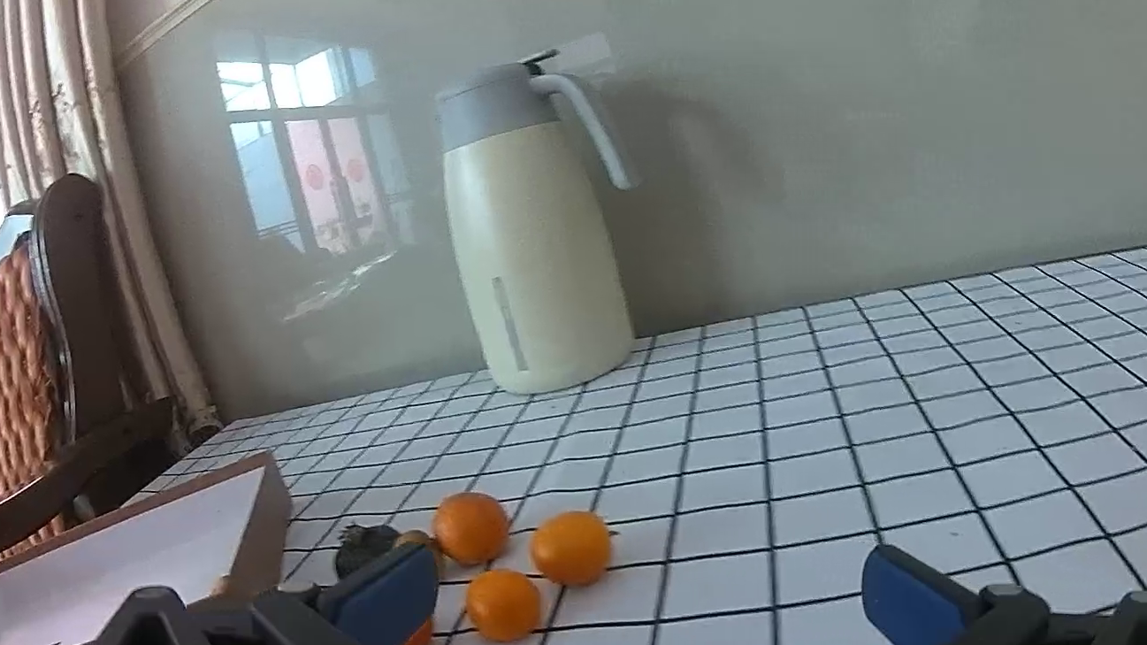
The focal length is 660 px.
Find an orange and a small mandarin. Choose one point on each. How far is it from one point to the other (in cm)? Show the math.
Orange: at (571, 541), depth ≈ 27.9 cm
Small mandarin: at (469, 525), depth ≈ 31.2 cm
Offset in the image plane ≈ 5.6 cm
Depth offset = 31.2 - 27.9 = 3.3 cm
Distance = √(offset in the image plane² + depth offset²) = √(5.6² + 3.3²) = 6.5 cm
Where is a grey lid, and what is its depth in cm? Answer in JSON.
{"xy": [493, 102], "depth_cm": 47.4}
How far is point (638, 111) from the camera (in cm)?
58.3
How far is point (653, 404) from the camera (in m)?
0.472
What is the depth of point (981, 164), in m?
0.553
